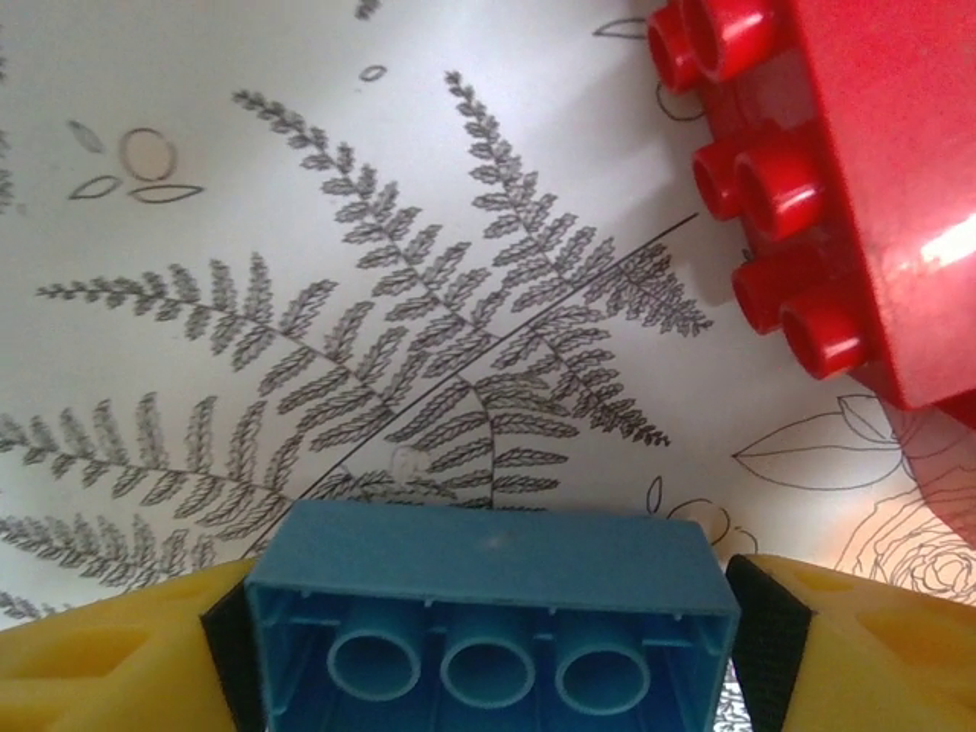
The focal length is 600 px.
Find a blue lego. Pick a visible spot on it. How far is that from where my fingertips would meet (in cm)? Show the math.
Where the fingertips would meet: pixel (504, 584), depth ≈ 9.4 cm
Blue lego: pixel (407, 618), depth ≈ 8.3 cm
Ahead = object depth − fingertip depth = 8.3 − 9.4 = -1.1 cm
Right of the fingertips ≈ -1.4 cm
Down from the fingertips ≈ 0.1 cm
Distance = √(ahead² + right² + down²) = √((-1.1)² + (-1.4)² + 0.1²) = 1.8 cm
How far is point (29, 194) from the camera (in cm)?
8.4
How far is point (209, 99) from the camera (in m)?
0.078
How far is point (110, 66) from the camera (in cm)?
7.8
